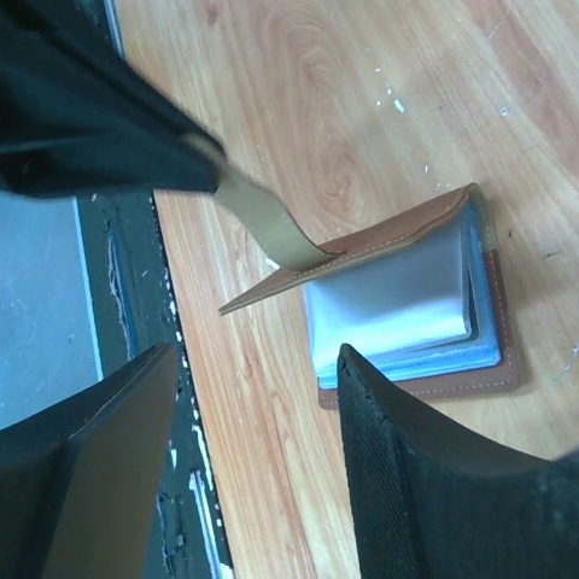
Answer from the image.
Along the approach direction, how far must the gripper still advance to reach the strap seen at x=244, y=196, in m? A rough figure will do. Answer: 0.06 meters
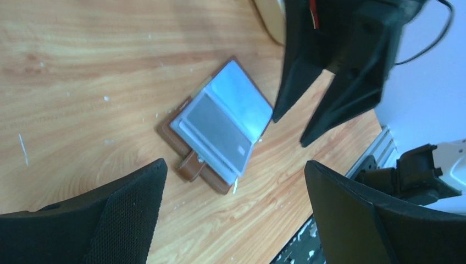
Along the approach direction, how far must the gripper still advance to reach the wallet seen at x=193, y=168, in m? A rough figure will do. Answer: 0.04 meters
